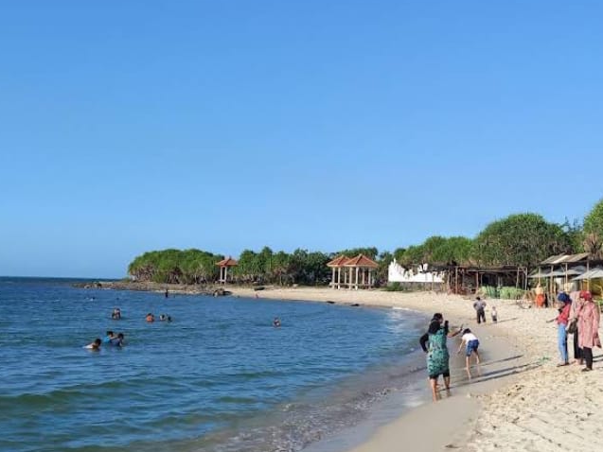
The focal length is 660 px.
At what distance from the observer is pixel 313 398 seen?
12.8 metres

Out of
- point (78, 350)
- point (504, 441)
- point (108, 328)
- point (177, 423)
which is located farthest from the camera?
point (108, 328)

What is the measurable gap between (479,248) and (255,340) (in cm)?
3206

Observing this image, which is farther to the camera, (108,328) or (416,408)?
(108,328)

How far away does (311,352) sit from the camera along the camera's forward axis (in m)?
21.0

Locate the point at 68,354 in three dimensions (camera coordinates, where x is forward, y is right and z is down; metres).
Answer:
(20.97, -6.81, 3.82)

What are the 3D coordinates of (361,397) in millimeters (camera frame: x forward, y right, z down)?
(12646, 1158, 3278)

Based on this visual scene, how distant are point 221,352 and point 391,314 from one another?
2535 centimetres

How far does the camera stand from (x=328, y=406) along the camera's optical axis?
11892 mm

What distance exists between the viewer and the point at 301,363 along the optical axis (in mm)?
17997

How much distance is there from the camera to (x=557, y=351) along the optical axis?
15674mm

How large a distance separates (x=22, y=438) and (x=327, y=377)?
283 inches

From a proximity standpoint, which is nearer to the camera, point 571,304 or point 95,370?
point 571,304

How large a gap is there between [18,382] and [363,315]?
1212 inches

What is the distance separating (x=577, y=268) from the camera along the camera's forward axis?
112 ft

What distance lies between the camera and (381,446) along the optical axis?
8.22 meters

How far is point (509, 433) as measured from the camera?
7597mm

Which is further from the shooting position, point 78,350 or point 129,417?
point 78,350

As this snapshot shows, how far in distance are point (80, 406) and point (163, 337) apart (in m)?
14.8

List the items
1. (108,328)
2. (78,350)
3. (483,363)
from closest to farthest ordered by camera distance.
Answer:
(483,363) → (78,350) → (108,328)

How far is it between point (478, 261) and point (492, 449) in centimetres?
4726

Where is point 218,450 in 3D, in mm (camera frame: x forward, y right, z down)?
(8859, -1044, 2910)

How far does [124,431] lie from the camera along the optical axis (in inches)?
399
